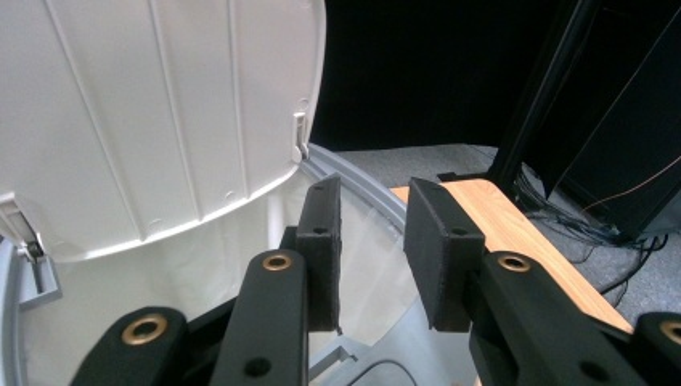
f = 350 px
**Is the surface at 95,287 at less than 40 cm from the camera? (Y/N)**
Y

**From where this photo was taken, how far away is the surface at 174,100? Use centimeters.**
16.3

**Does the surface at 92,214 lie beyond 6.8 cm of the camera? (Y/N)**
Y

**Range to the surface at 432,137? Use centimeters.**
153.8

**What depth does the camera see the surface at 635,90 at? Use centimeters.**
117.3

